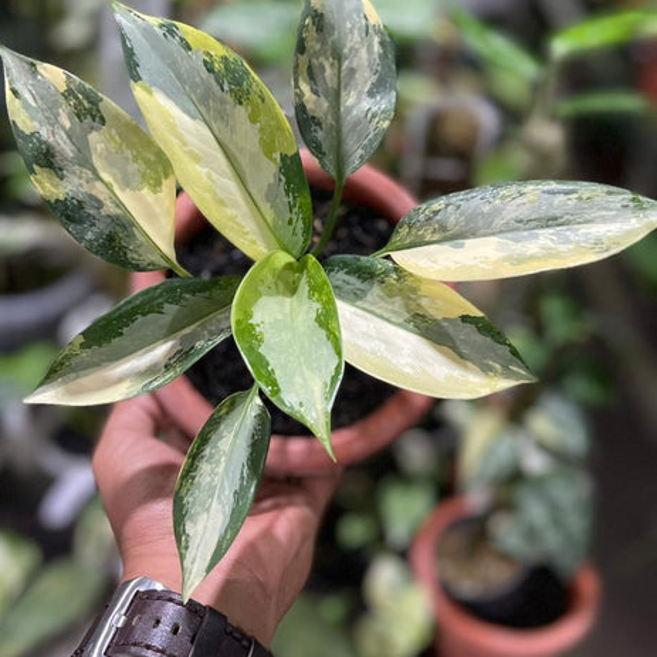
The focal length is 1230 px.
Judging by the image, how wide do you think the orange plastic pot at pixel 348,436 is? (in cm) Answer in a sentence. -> I'd say 10.7cm.
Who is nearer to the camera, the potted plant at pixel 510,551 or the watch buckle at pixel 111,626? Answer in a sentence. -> The nearer one is the watch buckle.
